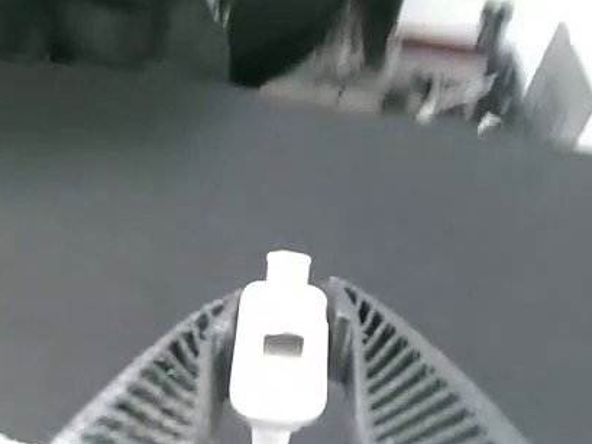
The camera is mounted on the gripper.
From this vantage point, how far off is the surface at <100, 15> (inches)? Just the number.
16.9
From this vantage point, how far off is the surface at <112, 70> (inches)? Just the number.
17.0
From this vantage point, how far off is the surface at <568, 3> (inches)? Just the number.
57.5
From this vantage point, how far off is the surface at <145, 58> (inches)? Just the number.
17.7
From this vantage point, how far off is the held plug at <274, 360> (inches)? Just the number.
4.7
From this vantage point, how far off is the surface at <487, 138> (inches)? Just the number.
16.4
